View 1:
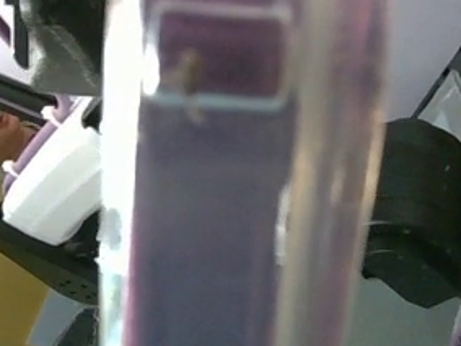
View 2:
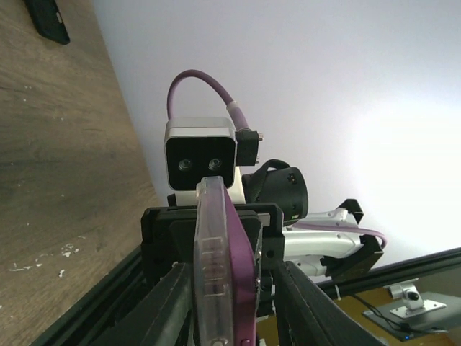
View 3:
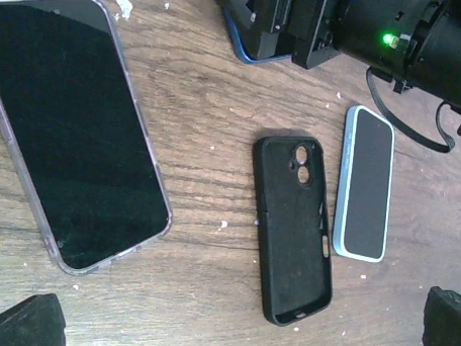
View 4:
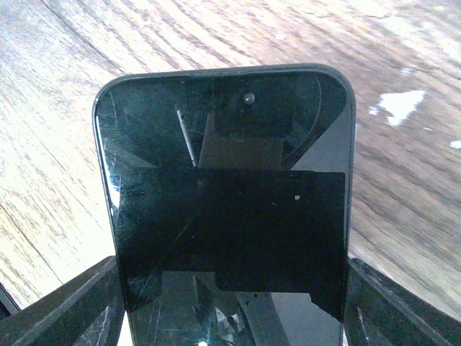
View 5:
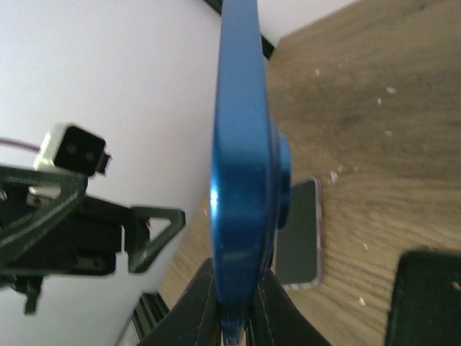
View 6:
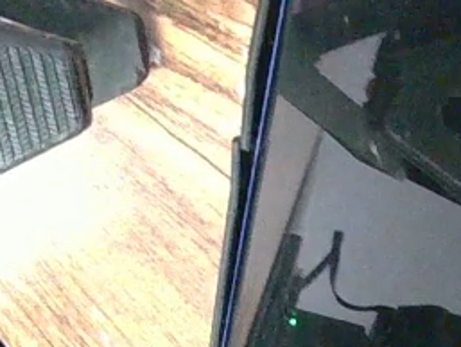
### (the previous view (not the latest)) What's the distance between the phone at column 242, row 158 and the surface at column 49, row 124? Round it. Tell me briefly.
Estimated: 65 cm.

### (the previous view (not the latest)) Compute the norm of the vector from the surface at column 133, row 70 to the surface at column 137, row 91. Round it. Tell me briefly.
Straight line: 5 cm.

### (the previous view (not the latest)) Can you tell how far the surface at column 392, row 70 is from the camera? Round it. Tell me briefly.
Estimated at 39 cm.

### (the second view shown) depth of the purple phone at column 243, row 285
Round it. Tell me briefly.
I'd say 8 cm.

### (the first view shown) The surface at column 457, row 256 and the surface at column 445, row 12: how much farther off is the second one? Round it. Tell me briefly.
Roughly 28 cm farther from the camera.

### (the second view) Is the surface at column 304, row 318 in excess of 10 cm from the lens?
no

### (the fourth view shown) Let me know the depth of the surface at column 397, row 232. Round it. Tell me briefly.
I'd say 13 cm.

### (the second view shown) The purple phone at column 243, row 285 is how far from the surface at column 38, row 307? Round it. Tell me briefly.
Around 35 cm.

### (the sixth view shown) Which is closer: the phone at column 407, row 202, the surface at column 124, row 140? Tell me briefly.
the phone at column 407, row 202

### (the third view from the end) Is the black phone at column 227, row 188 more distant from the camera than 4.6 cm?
yes

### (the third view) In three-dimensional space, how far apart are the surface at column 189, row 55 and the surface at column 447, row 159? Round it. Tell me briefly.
Around 43 cm, point to point.

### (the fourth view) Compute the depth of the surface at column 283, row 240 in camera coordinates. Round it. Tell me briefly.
8 cm, roughly.

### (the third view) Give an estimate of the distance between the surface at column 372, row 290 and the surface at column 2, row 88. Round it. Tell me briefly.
About 38 cm apart.

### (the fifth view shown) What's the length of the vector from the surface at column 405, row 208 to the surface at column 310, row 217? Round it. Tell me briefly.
My estimate is 11 cm.

